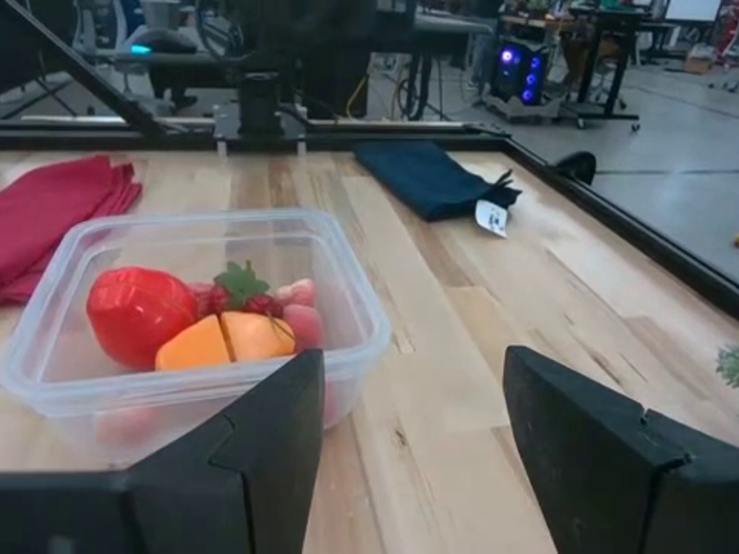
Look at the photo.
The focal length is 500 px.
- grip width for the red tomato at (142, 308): 5.5 cm
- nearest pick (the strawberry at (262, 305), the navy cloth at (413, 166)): the strawberry
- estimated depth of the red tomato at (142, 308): 28.0 cm
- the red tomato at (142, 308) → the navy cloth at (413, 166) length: 42.3 cm
